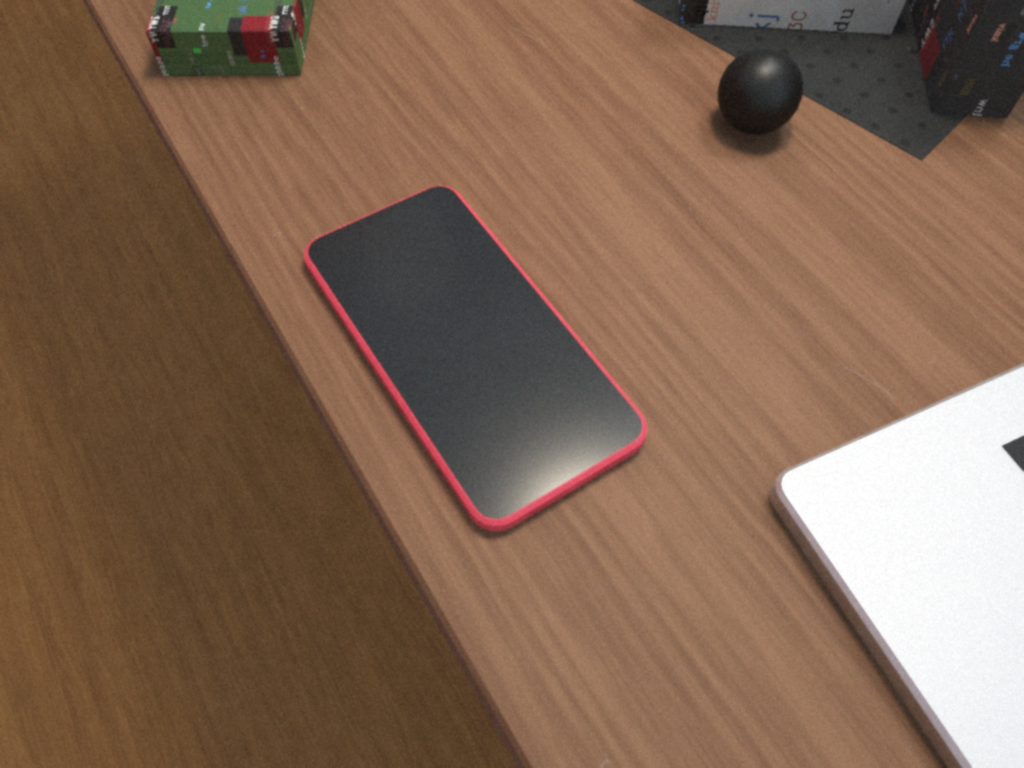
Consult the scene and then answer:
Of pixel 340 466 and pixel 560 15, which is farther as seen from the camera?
pixel 340 466

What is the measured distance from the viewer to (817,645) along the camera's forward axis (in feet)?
0.940

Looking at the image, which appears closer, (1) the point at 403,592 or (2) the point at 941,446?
(2) the point at 941,446

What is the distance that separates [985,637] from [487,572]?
167mm

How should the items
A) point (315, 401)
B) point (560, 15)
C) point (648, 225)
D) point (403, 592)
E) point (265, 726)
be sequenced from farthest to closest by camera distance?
point (403, 592) → point (265, 726) → point (560, 15) → point (648, 225) → point (315, 401)

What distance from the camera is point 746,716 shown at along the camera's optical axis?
0.900ft

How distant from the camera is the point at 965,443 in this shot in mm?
314

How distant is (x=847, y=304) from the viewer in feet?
1.192

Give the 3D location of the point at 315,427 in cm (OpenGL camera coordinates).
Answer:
(-28.5, -6.3, -121.9)

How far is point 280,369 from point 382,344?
38.48 inches

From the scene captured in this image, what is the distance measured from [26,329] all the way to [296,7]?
1095mm

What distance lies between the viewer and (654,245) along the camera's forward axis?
0.380 m

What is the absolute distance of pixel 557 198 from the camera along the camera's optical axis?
39.5cm

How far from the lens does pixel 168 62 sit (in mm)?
432

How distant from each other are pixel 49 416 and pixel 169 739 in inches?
20.30

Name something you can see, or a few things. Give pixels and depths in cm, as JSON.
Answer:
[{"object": "phone", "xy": [474, 356], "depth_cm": 33.8}]

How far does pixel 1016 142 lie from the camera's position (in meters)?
0.417

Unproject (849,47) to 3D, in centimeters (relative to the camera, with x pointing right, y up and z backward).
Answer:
(18.3, 18.2, -45.4)
